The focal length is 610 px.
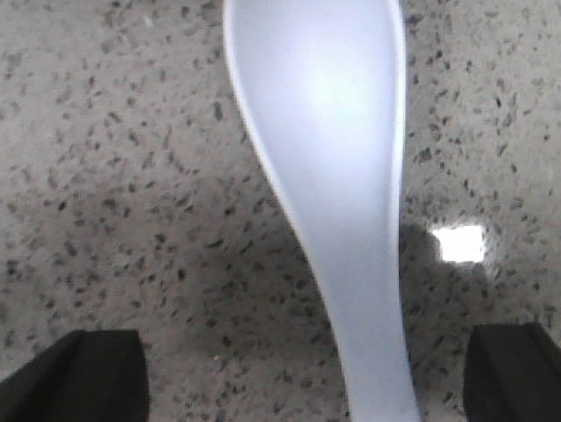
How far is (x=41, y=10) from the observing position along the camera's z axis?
14.5 centimetres

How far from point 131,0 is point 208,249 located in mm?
61

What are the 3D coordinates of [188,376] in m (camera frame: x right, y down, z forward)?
(-0.023, 0.041, 0.155)

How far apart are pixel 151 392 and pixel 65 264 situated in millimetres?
38

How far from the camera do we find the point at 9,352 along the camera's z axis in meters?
0.154

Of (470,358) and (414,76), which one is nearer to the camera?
(470,358)

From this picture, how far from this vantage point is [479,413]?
10.0cm

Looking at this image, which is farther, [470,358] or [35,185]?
[35,185]

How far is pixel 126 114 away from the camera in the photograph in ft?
0.485

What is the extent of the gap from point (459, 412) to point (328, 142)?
0.257ft

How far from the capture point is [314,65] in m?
0.131

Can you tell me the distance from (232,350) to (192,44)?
0.245 feet

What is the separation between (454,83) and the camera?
0.147 metres

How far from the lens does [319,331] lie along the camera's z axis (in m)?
0.154

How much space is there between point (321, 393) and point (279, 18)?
91mm

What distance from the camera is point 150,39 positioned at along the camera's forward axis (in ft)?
0.479

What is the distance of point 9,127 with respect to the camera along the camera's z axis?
0.485 ft

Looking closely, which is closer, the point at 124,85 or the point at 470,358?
the point at 470,358

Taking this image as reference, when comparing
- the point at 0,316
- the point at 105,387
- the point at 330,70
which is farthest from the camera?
the point at 0,316

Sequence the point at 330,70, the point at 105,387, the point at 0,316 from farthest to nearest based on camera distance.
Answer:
the point at 0,316 > the point at 330,70 > the point at 105,387

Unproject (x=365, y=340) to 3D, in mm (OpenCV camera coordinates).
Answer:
(19, 29, 137)

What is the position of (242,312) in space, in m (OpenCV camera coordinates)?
(-0.009, 0.025, 0.153)

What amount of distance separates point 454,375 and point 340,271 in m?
0.046
